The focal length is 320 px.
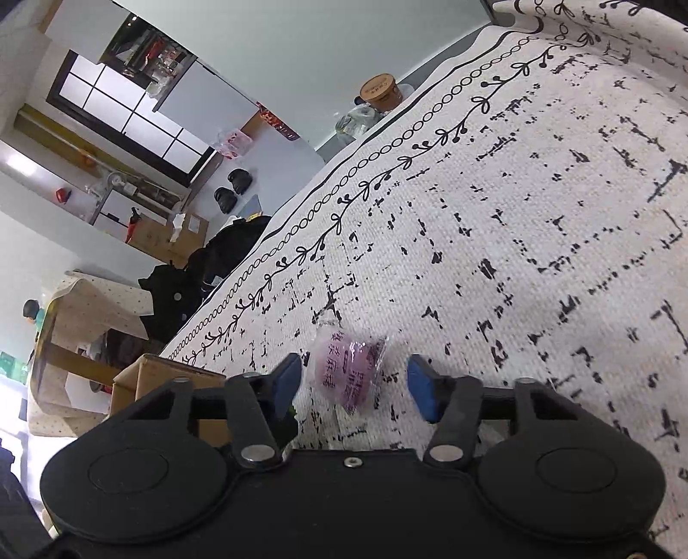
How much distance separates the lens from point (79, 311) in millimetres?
888

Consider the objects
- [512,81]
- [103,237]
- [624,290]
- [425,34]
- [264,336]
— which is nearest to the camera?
[624,290]

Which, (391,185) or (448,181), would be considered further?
(391,185)

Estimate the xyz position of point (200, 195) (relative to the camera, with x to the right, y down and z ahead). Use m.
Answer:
(-1.274, -0.728, 2.387)

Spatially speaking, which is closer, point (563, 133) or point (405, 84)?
point (563, 133)

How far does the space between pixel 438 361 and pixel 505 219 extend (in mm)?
78

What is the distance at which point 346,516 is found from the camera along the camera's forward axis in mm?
41

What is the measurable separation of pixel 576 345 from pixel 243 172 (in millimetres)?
1860

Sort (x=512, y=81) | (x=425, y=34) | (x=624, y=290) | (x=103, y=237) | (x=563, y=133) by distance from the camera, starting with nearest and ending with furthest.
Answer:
1. (x=624, y=290)
2. (x=563, y=133)
3. (x=512, y=81)
4. (x=425, y=34)
5. (x=103, y=237)

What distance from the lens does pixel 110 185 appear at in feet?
7.100

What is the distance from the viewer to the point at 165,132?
233.9 cm

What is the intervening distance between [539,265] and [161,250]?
1.987m

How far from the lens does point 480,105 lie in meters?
0.180

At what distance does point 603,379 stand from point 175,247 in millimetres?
1971

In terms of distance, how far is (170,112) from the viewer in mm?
1821

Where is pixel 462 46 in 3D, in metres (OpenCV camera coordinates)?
(0.411, -0.897, 0.919)

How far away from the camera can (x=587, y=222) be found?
0.115 m

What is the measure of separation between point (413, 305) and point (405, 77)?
1.159 meters

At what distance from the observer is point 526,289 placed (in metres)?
0.126

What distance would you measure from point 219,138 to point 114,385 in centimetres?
214.7

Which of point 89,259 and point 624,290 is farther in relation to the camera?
point 89,259

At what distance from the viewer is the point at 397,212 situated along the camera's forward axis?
0.197m

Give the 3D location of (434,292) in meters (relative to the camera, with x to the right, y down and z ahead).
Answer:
(0.042, 0.005, 0.163)
